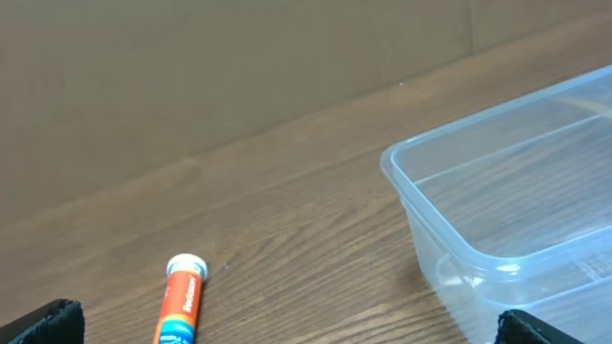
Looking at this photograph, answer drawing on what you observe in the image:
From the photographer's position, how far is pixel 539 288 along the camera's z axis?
0.189 meters

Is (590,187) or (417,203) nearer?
(417,203)

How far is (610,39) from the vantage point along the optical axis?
575 mm

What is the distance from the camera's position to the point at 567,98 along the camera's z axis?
0.978 feet

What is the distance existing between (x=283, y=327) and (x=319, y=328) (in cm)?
2.7

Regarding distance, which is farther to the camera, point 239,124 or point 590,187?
point 239,124

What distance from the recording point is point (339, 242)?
37.6 centimetres

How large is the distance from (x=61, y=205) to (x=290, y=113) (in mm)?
351

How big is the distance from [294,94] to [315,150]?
0.122 metres

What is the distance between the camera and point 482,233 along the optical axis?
1.114ft

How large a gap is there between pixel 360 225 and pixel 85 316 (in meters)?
0.261

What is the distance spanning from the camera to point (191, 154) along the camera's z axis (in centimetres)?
61.7

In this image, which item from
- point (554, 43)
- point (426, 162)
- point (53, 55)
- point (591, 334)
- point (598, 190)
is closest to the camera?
point (591, 334)

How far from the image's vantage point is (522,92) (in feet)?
1.685

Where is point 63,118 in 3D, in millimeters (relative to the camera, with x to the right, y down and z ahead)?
(-321, -70, 553)

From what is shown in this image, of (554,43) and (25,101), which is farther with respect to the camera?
(554,43)

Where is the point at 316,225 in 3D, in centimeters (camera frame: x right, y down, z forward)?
(0.9, 5.0, 40.5)

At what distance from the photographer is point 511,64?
590mm

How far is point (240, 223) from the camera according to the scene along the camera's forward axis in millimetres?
440

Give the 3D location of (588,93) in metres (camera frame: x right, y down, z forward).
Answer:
(0.193, -0.053, 0.300)

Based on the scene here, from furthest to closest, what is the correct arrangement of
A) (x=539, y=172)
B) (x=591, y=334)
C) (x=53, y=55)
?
1. (x=53, y=55)
2. (x=539, y=172)
3. (x=591, y=334)

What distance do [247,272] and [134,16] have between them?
0.352 metres
